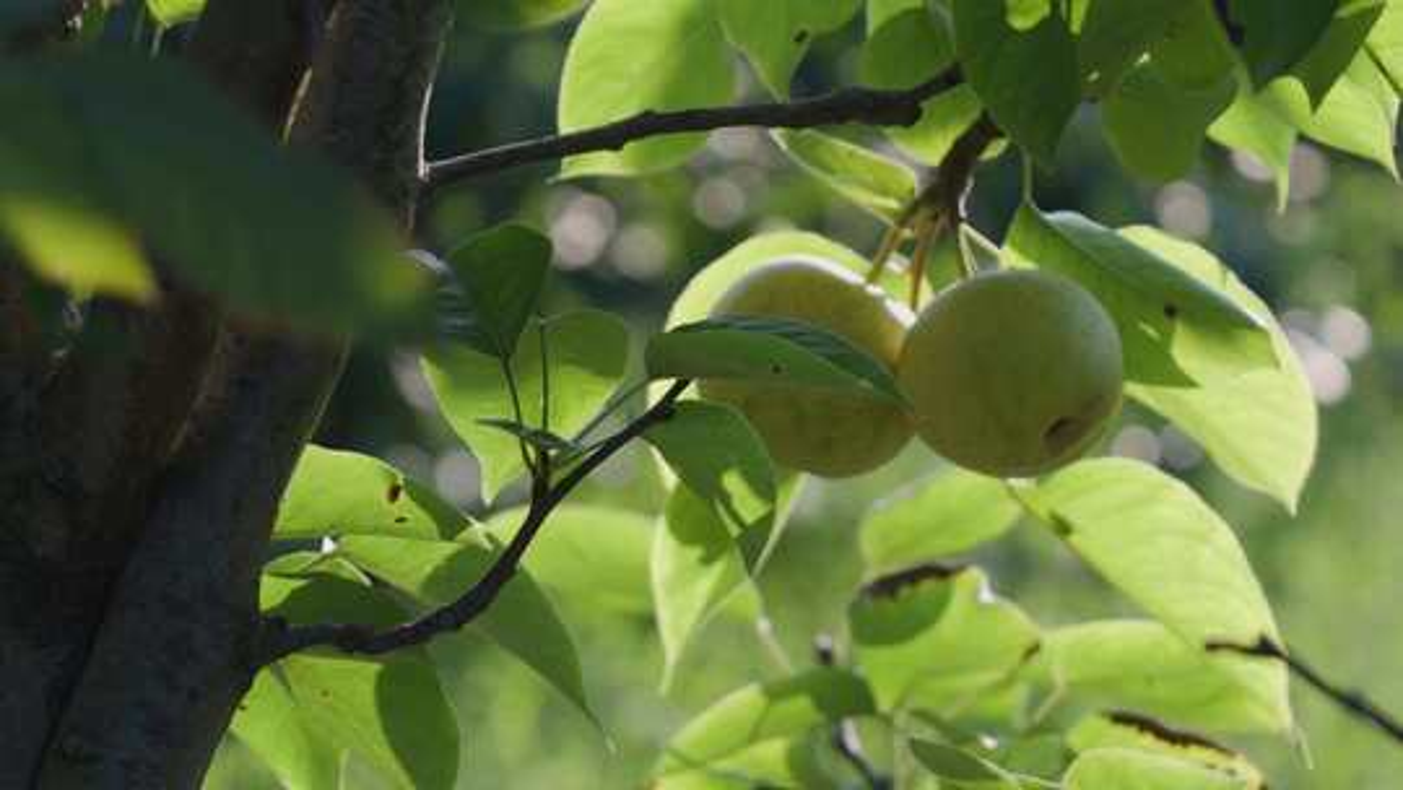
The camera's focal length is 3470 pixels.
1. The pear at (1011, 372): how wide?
Roughly 63mm.
